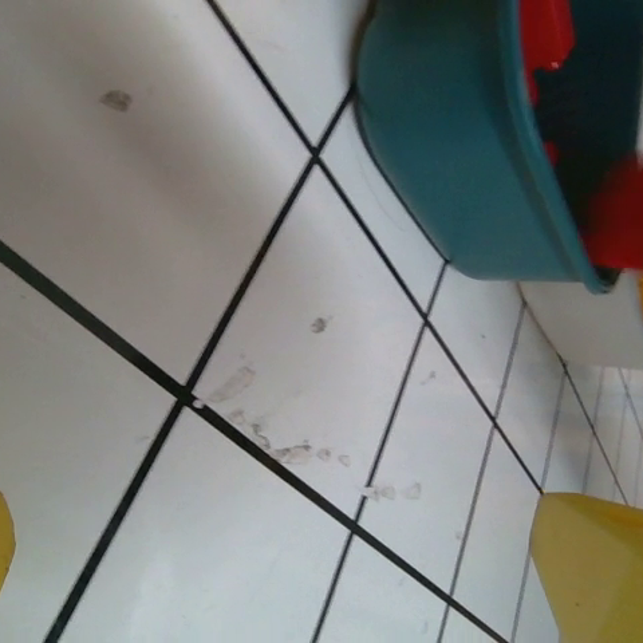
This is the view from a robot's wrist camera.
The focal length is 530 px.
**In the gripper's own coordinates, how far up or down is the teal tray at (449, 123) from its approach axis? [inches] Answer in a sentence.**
The up/down offset of the teal tray at (449, 123) from the tool axis, in the gripper's frame, is 2.1 in up.

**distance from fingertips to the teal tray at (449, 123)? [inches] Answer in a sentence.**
Measured from the fingertips, the teal tray at (449, 123) is 5.8 in away.

